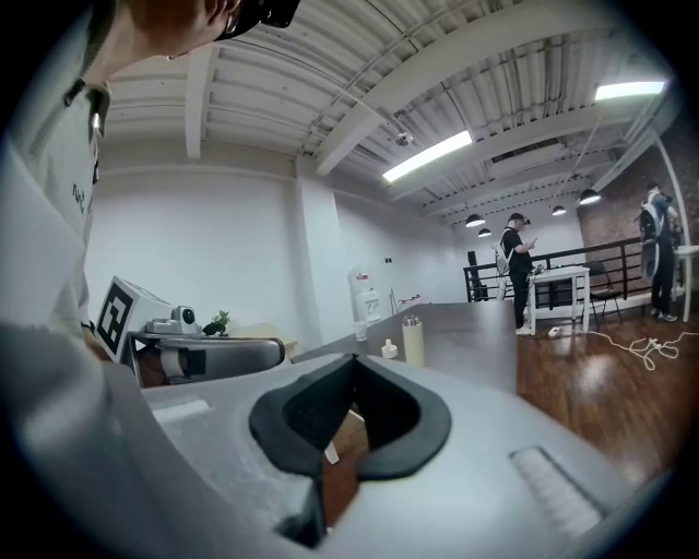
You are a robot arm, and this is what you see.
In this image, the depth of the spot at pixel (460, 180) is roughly 3.1 metres.
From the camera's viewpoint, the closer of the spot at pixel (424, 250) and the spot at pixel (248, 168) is the spot at pixel (248, 168).
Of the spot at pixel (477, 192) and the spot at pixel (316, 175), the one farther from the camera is the spot at pixel (477, 192).
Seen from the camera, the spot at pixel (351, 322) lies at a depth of 2.2 metres.
